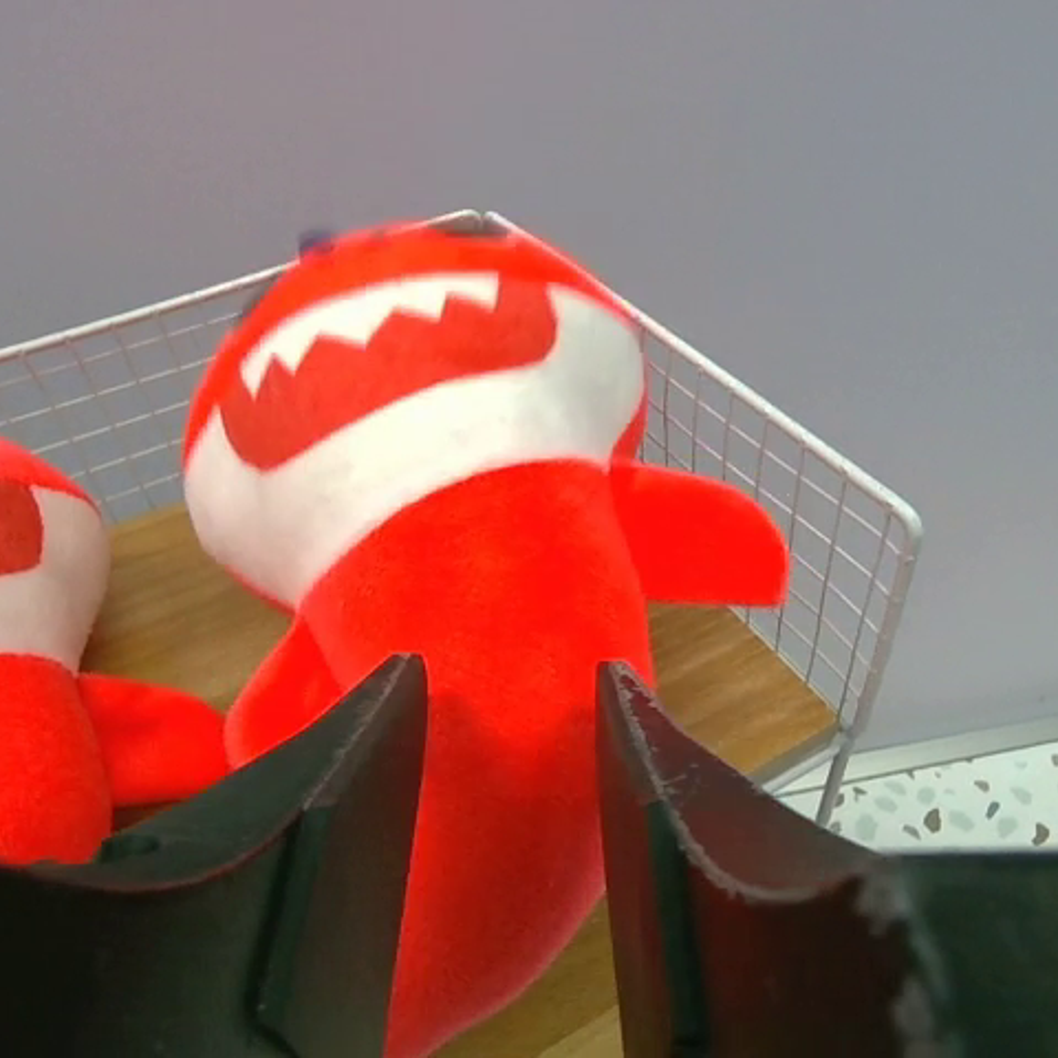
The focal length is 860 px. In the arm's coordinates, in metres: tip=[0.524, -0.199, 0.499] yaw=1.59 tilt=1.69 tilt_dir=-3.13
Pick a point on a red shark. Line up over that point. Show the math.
Red shark: at (433, 441)
Going straight down, the gripper lands at: (510, 690)
Gap right in the picture ≈ -0.014 m
Gap up in the picture ≈ 0.043 m
Picture right, in the arm's axes = (cos(yaw), sin(yaw)) = (cos(1.59), sin(1.59)) = (-0.019, 1.000)
Picture up, in the arm's axes = (-sin(yaw), cos(yaw)) = (-1.000, -0.019)
Move = gap right * picture right + gap up * picture up = -0.014 * (-0.019, 1.000) + 0.043 * (-1.000, -0.019) = (-0.043, -0.015) m
New position = tip + move = (0.524, -0.199) + (-0.043, -0.015) = (0.481, -0.214) m
Length of the move = sqrt((-0.043)^2 + (-0.015)^2) = 0.046 m
Lined up to begin with (within 0.02 m)? 0.046 >= 0.02, so no
